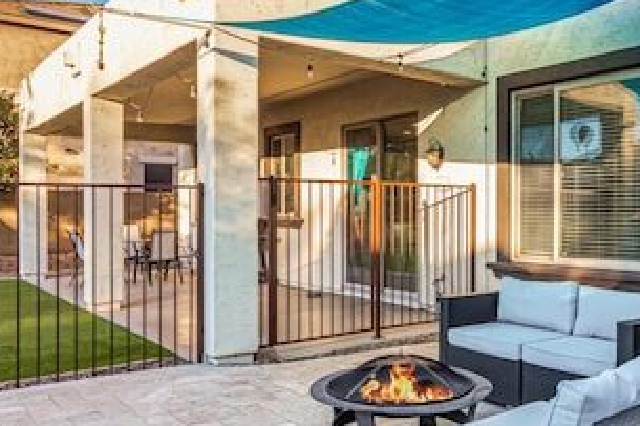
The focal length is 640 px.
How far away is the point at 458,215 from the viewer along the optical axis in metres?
7.83

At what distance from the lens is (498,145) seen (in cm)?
733

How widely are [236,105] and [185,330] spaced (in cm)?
312

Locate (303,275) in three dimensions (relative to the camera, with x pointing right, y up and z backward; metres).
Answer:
(-0.21, -1.06, -11.08)

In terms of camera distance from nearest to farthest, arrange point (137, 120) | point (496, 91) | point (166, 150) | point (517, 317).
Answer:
point (517, 317)
point (496, 91)
point (137, 120)
point (166, 150)

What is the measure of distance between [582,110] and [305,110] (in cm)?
567

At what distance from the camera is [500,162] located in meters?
7.26

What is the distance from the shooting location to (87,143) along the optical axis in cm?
1004

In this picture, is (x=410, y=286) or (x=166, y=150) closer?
(x=410, y=286)

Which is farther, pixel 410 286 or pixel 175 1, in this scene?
pixel 410 286

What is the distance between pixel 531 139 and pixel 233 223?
3453mm

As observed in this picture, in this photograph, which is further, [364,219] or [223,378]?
[364,219]

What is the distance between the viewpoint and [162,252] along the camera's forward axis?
11.8m

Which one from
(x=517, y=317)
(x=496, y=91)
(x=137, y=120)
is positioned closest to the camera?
(x=517, y=317)

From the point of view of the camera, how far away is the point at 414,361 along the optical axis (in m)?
3.70

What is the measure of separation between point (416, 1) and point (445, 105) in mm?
3428

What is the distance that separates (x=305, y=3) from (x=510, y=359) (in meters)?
4.05

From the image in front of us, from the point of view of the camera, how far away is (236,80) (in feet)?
20.0

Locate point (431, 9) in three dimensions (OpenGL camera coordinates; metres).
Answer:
(0.90, 1.64, -5.03)

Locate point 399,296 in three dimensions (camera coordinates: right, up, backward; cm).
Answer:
(119, -122, -924)

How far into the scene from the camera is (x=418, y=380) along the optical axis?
345 centimetres

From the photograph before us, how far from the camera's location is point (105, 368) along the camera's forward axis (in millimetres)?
6324

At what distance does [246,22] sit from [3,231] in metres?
13.2
